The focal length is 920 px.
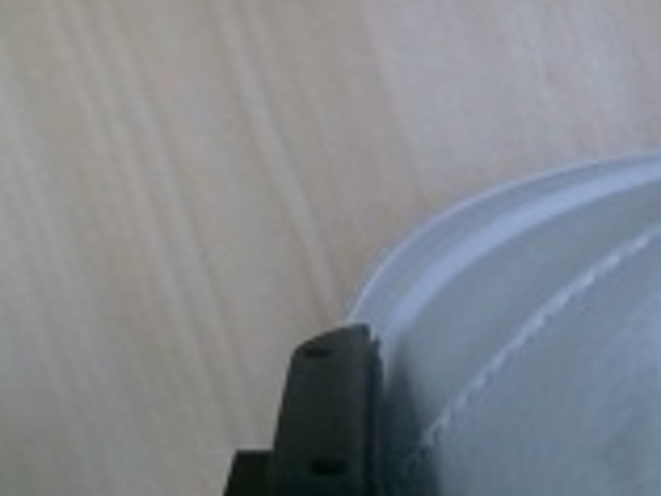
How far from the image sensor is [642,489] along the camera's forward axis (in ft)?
0.246

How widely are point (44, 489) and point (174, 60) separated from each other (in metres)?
0.089

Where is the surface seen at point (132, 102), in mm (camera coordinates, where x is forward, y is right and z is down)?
(185, -38, -28)

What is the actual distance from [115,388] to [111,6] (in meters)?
0.075

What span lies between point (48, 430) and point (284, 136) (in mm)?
75

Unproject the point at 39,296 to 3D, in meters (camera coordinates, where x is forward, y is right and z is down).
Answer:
(0.183, -0.057, 0.010)

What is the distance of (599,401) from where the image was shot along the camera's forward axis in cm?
8.4

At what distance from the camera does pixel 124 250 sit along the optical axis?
18.4cm

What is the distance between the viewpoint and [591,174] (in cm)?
17.3

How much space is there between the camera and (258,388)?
0.593 ft

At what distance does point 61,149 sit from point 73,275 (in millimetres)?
25

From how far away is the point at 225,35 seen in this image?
18.6cm

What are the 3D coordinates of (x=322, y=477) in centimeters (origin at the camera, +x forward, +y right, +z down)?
(8.4, -0.1, 2.1)

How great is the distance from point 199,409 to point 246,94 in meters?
0.063

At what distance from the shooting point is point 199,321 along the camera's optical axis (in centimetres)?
18.2

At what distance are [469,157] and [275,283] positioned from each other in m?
0.046

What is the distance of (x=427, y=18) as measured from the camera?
18.5 cm

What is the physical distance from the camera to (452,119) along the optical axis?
0.602 ft
